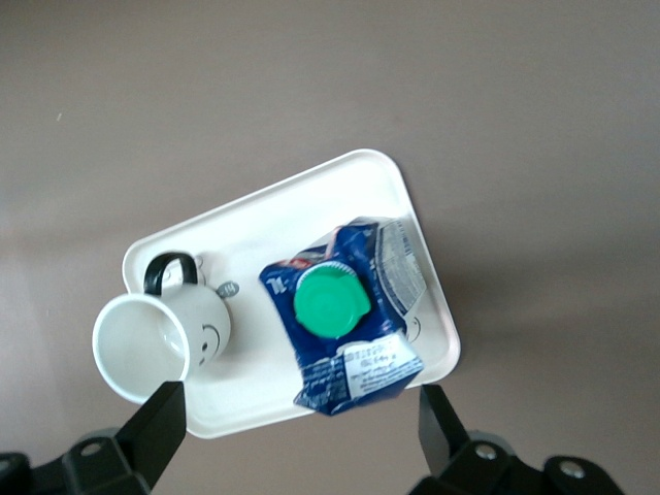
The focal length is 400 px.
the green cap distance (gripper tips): 4.1 cm
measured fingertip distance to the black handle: 23.1 cm
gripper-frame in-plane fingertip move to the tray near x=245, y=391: 7.7 cm left, then 11.7 cm down
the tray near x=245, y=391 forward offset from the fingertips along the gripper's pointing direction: 23.9 cm
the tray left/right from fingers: 7.7 cm left
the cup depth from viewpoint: 40.3 cm
